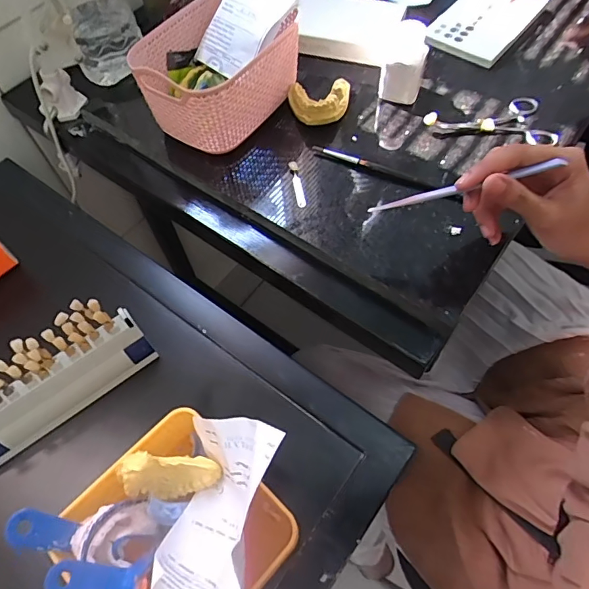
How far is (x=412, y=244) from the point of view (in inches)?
16.36

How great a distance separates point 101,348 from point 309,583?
0.847 feet

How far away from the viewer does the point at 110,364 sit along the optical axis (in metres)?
0.415

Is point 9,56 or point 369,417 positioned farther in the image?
point 9,56

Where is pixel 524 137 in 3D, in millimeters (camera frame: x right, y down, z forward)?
(243, -165, 478)

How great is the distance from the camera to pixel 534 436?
1.479 ft

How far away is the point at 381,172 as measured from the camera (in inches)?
17.87

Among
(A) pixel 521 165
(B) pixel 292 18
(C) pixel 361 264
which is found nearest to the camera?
(A) pixel 521 165

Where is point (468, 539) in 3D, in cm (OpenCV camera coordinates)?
(17.5, 24.7, 45.7)

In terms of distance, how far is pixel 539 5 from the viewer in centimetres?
57.6

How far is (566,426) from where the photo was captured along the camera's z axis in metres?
0.449

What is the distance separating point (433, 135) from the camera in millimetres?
482

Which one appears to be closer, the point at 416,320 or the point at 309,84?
the point at 416,320

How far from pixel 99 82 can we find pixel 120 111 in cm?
4.3

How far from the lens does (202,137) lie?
45.8 cm

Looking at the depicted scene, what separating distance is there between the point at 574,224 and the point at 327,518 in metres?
0.297

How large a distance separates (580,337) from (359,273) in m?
0.325

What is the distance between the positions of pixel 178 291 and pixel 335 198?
0.620 ft

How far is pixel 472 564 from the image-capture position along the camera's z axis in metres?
0.449

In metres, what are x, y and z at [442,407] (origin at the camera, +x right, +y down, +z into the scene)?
(0.184, 0.140, 0.562)

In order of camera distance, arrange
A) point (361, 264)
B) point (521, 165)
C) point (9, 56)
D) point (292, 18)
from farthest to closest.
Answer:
1. point (9, 56)
2. point (292, 18)
3. point (361, 264)
4. point (521, 165)

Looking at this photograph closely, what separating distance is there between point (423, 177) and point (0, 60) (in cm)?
52.0

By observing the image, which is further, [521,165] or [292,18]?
[292,18]
